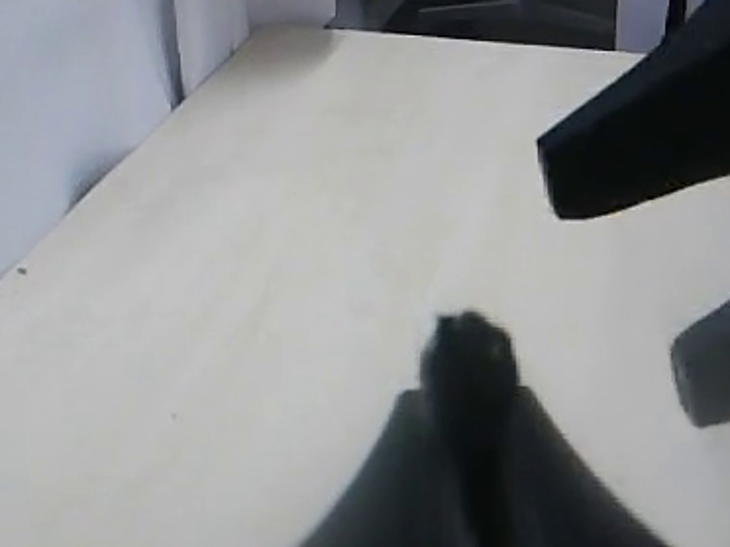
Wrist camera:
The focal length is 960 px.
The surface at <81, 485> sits 49.6 cm from the camera.
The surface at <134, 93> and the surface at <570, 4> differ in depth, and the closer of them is the surface at <134, 93>.
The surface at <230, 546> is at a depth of 45.5 cm.
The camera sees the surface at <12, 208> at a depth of 65.7 cm.
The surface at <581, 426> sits 49.3 cm from the camera.
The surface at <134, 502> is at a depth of 48.3 cm.
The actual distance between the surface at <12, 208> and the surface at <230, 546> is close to 31.0 cm.
